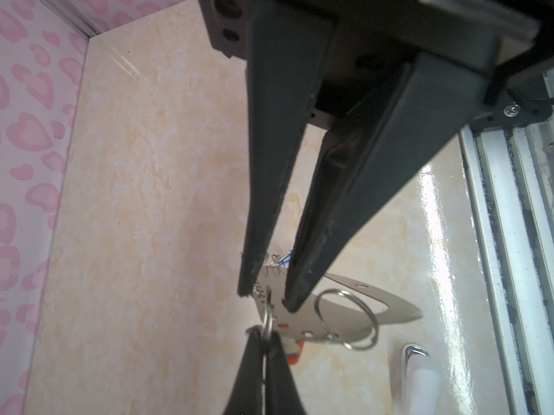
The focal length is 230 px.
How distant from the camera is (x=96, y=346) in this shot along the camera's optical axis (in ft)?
1.226

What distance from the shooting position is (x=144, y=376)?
34.2 cm

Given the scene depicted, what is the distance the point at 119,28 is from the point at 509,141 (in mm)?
754

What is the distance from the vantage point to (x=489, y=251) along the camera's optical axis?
27.4 cm

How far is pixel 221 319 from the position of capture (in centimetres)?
33.0

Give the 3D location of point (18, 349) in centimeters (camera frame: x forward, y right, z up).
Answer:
(40.8, -49.2, -25.3)

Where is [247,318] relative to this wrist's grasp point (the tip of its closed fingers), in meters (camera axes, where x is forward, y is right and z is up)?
(0.228, -0.035, -0.094)

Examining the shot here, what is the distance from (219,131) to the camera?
15.48 inches

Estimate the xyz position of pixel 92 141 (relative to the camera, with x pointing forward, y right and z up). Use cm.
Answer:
(47.1, -39.4, 13.2)

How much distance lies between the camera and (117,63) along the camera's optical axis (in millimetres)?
499

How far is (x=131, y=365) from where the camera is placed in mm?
351

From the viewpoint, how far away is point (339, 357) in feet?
0.939

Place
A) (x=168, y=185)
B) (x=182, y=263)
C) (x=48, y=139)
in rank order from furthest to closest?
(x=48, y=139), (x=168, y=185), (x=182, y=263)

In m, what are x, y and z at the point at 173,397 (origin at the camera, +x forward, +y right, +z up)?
(0.325, -0.150, -0.257)

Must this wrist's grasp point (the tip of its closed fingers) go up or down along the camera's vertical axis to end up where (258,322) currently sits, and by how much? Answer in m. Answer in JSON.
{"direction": "down", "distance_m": 0.096}

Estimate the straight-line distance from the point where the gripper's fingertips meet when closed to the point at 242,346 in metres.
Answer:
0.260

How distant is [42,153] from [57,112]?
10.0cm

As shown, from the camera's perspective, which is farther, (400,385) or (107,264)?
(107,264)

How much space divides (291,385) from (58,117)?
2.315 ft

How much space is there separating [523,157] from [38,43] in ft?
2.821

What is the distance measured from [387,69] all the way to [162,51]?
553mm

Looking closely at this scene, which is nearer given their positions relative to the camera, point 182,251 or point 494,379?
point 494,379

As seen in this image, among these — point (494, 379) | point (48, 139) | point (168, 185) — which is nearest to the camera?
point (494, 379)

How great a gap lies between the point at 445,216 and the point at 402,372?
17.3cm

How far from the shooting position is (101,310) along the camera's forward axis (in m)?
0.385

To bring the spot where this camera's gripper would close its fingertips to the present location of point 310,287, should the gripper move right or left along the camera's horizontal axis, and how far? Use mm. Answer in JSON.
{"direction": "right", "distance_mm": 18}

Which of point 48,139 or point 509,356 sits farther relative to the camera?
point 48,139
